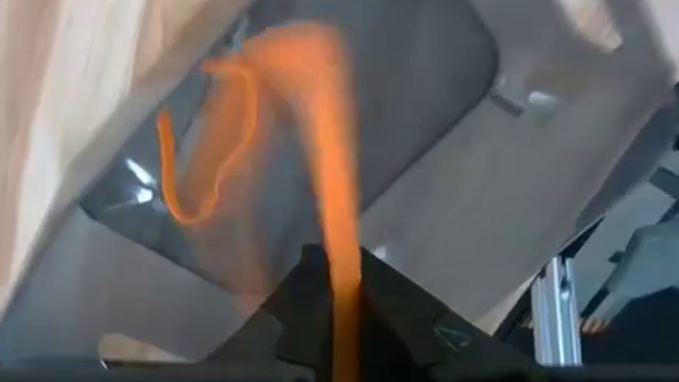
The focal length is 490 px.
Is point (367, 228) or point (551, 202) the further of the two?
point (551, 202)

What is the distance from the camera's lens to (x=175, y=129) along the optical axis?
0.189 m

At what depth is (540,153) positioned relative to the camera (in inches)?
10.67

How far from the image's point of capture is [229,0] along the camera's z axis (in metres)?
0.170

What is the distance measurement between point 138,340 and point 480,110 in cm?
20.6

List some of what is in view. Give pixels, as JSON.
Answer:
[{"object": "orange band", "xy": [331, 147]}]

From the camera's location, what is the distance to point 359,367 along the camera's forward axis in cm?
8.8

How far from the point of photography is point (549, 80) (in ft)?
0.805

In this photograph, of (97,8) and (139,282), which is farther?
(139,282)

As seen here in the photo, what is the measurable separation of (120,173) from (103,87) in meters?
0.037

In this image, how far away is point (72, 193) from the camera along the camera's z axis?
187 millimetres

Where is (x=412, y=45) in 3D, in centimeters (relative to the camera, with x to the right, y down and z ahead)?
(3.0, -6.1, 20.7)

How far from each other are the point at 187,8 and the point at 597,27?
0.190m

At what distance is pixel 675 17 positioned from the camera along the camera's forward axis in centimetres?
25.2

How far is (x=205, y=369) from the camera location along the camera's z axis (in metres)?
0.036

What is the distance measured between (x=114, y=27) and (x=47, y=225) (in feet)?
0.290

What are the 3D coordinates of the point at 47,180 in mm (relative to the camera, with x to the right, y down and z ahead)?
(-115, -4, 181)

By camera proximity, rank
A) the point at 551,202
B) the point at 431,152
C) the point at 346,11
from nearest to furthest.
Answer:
the point at 346,11 → the point at 431,152 → the point at 551,202
